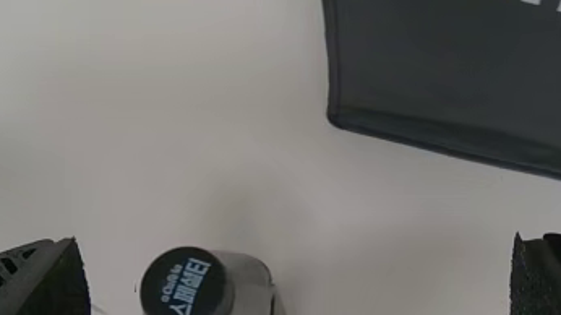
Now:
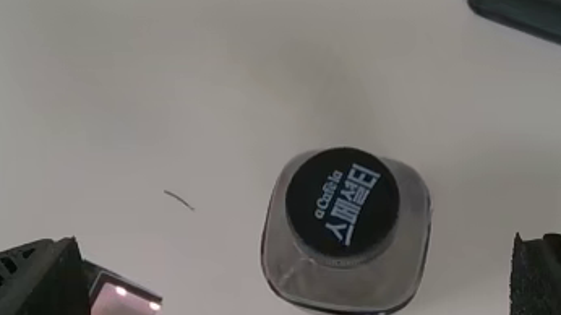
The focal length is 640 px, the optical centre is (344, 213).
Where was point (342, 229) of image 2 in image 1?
[183, 308]
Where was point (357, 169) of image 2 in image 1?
[193, 262]
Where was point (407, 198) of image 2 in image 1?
[248, 281]
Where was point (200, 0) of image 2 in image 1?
[106, 137]
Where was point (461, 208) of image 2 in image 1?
[334, 289]
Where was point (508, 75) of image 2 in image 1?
[366, 174]
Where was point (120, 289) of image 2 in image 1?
out of view
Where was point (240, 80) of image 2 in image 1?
[142, 200]
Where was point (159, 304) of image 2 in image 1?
out of view
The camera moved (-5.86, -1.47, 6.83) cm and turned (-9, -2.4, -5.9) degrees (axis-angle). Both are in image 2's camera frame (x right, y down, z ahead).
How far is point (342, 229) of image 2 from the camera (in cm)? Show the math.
Same point in image 1: (183, 308)
Lens distortion: small
With the camera's turn undone = (183, 308) rotated by (9, 2.4, 5.9) degrees = (209, 191)
Parallax in x = 209 - 342 = -133 px
Pixels from centre = 209 - 344 = -135 px
Depth = (focal length * move right - pixels from centre * move ahead) / parallax = (640 * (-5.86) - (-135) * 6.83) / (-133) = (-3750.4 - (-922.05)) / (-133) = -2828.35 / (-133) = 21.3 cm
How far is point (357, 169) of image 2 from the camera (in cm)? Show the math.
Same point in image 1: (193, 262)
Lens distortion: small
With the camera's turn undone = (193, 262) rotated by (9, 2.4, 5.9) degrees = (222, 147)
Parallax in x = 222 - 357 = -135 px
Pixels from centre = 222 - 344 = -122 px
Depth = (focal length * move right - pixels from centre * move ahead) / parallax = (640 * (-5.86) - (-122) * 6.83) / (-135) = (-3750.4 - (-833.26)) / (-135) = -2917.14 / (-135) = 21.6 cm
